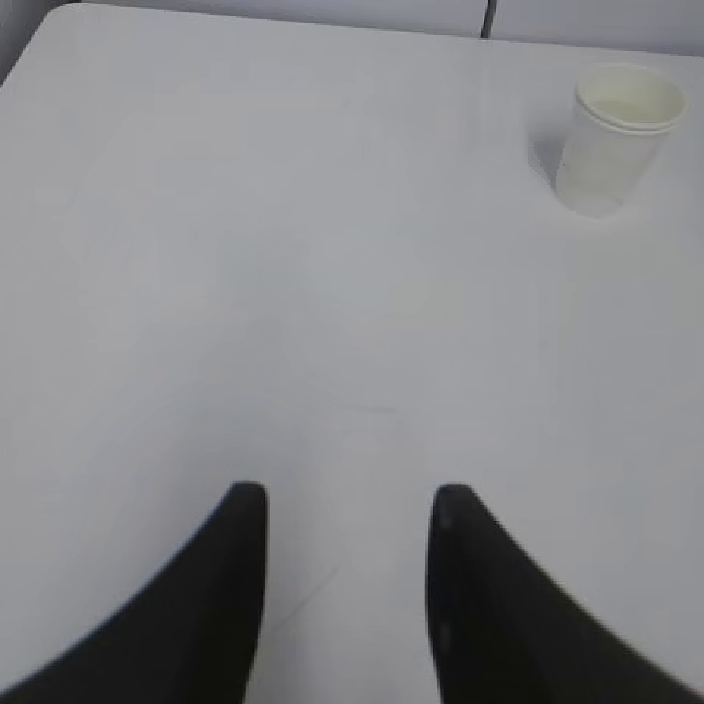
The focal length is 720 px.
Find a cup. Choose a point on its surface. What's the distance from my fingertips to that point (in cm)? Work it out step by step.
Where the fingertips would meet: pixel (355, 518), depth ≈ 12.0 cm
Cup: pixel (629, 106), depth ≈ 50.0 cm
Forward = object depth - fingertip depth = 50.0 - 12.0 = 38.0 cm
Right of the fingertips ≈ 19.6 cm
Down from the fingertips ≈ -18.4 cm
Distance = sqrt(forward^2 + right^2 + down^2) = sqrt(38.0^2 + 19.6^2 + (-18.4)^2) = 46.5 cm
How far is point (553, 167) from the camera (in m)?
0.565
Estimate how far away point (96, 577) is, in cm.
34.8
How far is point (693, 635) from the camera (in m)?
0.342
